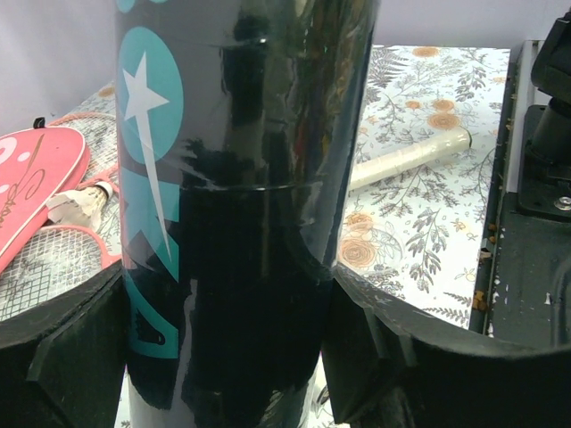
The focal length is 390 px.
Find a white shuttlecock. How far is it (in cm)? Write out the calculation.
Position in the image: (75, 205)
Opposite edges: (51, 198), (102, 206)
Size in pixels = √((102 − 51)² + (206 − 198)²) = 52 px
True size ≈ 6.0 cm
Depth = focal length × true size / size in pixels = 390 × 6.0 / 52 = 45.0 cm
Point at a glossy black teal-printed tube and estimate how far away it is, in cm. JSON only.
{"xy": [241, 71], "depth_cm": 7.3}
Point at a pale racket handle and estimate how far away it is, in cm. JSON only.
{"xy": [448, 143], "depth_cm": 42.9}
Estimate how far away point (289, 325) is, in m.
0.099
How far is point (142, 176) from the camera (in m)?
0.087
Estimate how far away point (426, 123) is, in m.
0.514
